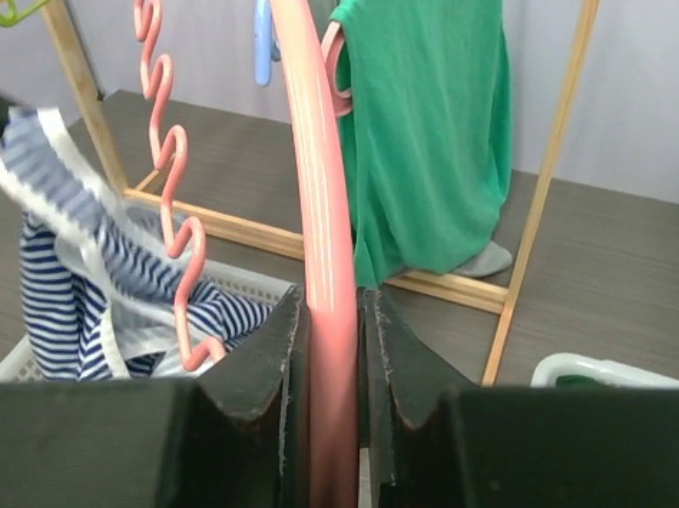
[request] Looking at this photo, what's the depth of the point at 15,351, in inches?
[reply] Around 23.1 inches
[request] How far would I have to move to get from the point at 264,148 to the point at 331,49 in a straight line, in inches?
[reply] Around 26.4 inches
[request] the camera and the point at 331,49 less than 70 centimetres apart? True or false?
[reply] True
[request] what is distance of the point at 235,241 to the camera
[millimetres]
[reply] Around 835 millimetres
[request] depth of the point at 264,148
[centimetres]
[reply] Around 99.9 centimetres
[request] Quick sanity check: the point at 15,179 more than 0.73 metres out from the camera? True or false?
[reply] False
